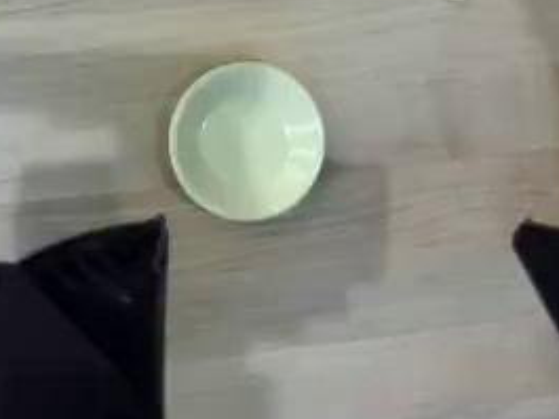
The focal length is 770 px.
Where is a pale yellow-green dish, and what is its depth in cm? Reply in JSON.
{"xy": [245, 131], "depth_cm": 39.3}
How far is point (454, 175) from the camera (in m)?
0.413
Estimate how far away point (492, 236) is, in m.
0.417
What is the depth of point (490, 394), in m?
0.421
